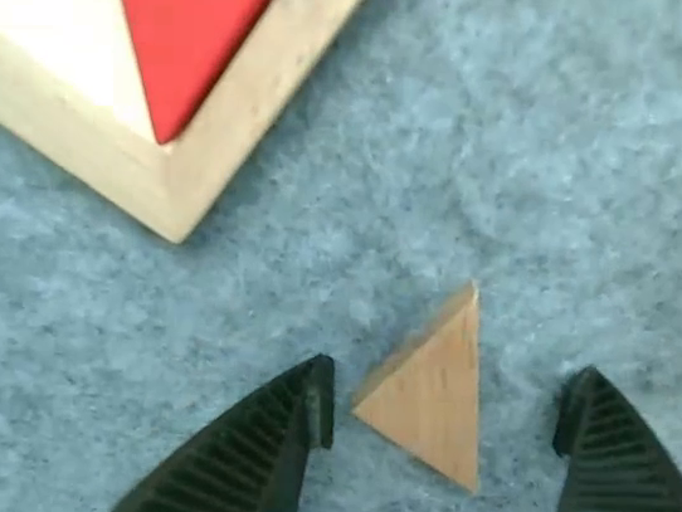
Query: How far does the camera sit from the small plain wooden triangle seen at [437, 398] in centimeters?
Result: 11.2
Query: how far away is the surface at [240, 268] from the camera in this shot
Report lengths in centimeters.
Result: 10.8
Query: For this image, determine the depth of the surface at [180, 463]. Report lengths in centimeters.
Result: 8.9
Query: what depth is the surface at [595, 468] at
Report lengths in centimeters.
Result: 8.6
Query: Could you estimate how far the surface at [337, 263] is from the camera in centimeters?
Result: 10.7
Query: How far from the camera would you say the surface at [354, 81] is in centimeters?
Result: 9.4
Query: Please tell me the depth of the surface at [337, 205] as seen from the camera. Report lengths in centimeters.
Result: 10.2
